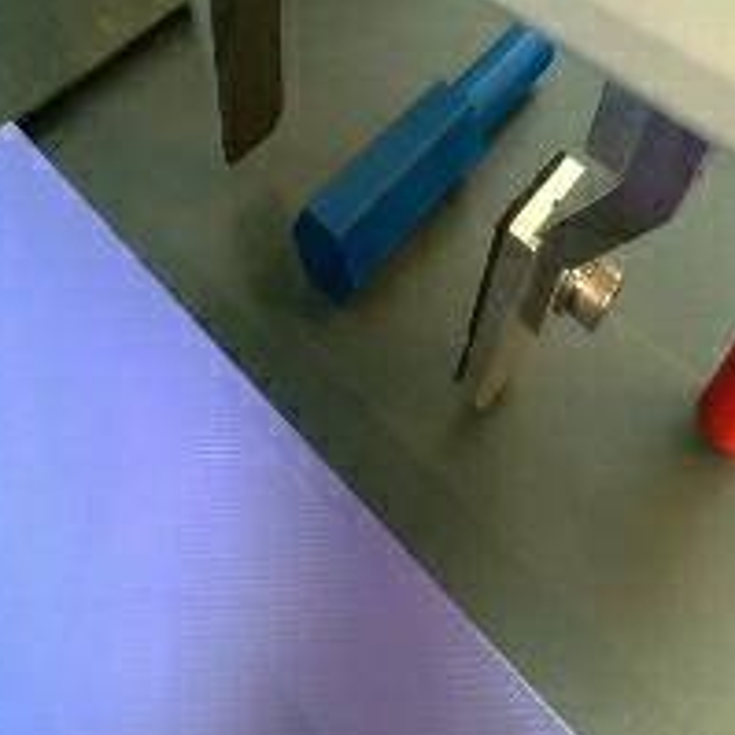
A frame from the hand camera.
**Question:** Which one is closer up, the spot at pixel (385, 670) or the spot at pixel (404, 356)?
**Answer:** the spot at pixel (385, 670)

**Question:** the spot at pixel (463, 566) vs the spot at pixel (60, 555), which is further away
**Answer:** the spot at pixel (463, 566)

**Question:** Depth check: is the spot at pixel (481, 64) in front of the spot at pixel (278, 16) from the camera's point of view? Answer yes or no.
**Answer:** no

